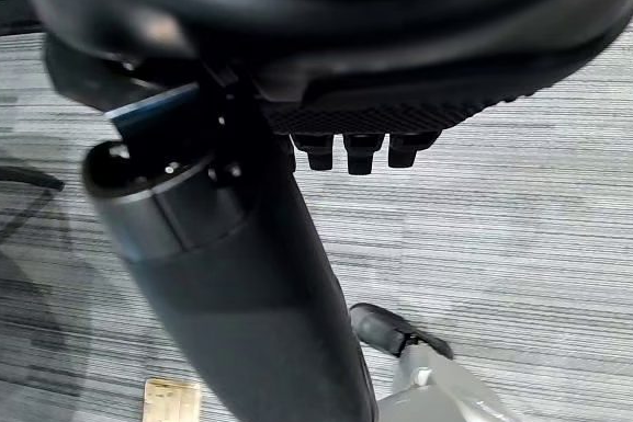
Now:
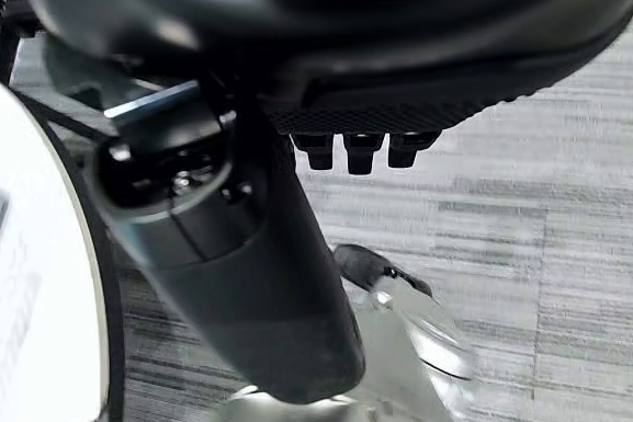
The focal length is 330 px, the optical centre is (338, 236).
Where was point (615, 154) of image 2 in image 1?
[459, 172]
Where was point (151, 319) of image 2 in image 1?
[37, 340]
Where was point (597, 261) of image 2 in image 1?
[440, 274]
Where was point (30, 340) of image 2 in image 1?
out of view
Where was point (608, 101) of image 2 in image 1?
hidden
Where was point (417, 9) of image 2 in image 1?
on the gripper
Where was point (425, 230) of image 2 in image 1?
hidden
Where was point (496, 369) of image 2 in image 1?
hidden
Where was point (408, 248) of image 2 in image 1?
hidden
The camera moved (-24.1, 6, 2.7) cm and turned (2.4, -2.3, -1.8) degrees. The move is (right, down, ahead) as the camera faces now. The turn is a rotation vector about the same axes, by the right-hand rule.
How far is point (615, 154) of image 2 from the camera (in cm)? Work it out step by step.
Match in image 1: (459, 172)
Lens distortion: small
Without the rotation = (459, 172) rotated by (-2.4, 2.3, 1.8) degrees = (475, 189)
Disparity in x = 475 − 615 = -140 px
Pixels from centre = 475 − 338 = 137 px
Depth = (focal length × move right − pixels from centre × move ahead) ÷ disparity = (330 × (-24.1) − 137 × 2.7) ÷ (-140) = (-7953 − 369.9) ÷ (-140) = -8322.9 ÷ (-140) = 59.4 cm
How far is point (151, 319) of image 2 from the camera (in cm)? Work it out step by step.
Match in image 1: (37, 340)
Lens distortion: small
Without the rotation = (37, 340) rotated by (-2.4, 2.3, 1.8) degrees = (53, 342)
Disparity in x = 53 − 151 = -98 px
Pixels from centre = 53 − 338 = -285 px
Depth = (focal length × move right − pixels from centre × move ahead) ÷ disparity = (330 × (-24.1) − (-285) × 2.7) ÷ (-98) = (-7953 − (-769.5)) ÷ (-98) = -7183.5 ÷ (-98) = 73.3 cm
